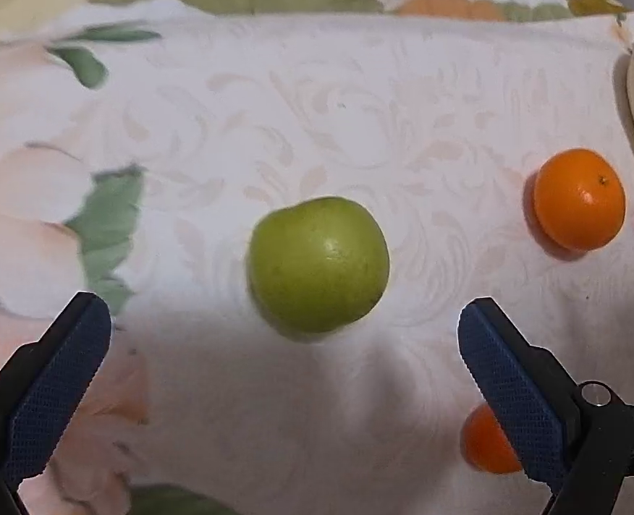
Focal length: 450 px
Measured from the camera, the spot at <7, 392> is 67 mm away.
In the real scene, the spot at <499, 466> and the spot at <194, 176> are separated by 189 mm, point to point.
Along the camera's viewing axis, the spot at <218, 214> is 191 mm out.
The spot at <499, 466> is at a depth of 171 mm.
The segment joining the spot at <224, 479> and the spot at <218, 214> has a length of 114 mm.
